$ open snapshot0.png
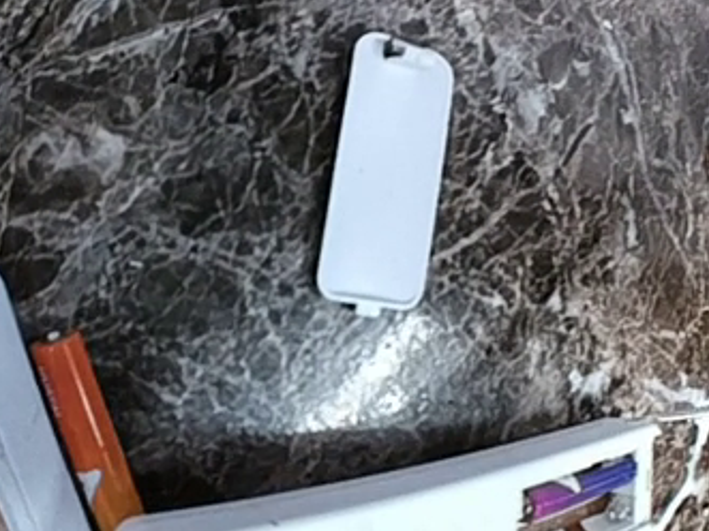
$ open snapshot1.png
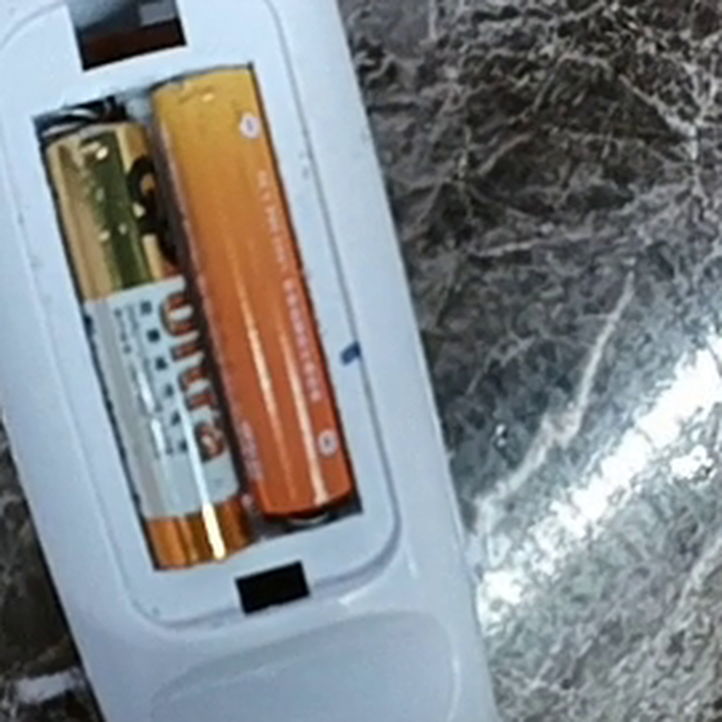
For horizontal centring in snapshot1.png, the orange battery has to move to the right.
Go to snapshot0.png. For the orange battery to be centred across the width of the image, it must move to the right.
